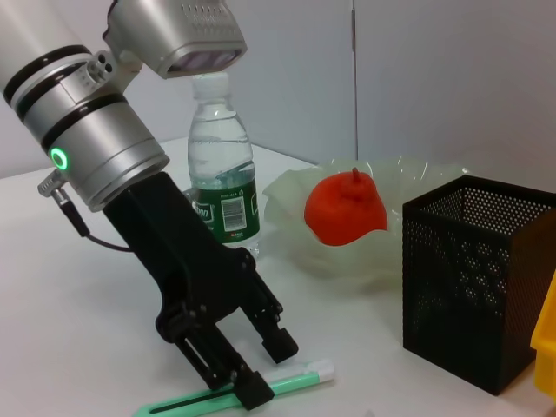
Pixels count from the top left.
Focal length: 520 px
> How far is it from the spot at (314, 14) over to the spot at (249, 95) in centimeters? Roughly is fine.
Close to 22 cm.
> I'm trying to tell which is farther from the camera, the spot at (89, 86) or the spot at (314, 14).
The farther one is the spot at (314, 14).
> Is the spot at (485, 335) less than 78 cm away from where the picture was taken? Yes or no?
Yes
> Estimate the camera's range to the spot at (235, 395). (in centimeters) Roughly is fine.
I'd say 32 cm.
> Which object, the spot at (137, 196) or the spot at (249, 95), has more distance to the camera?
The spot at (249, 95) is more distant.
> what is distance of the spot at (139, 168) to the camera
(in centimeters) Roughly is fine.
Its depth is about 30 cm.
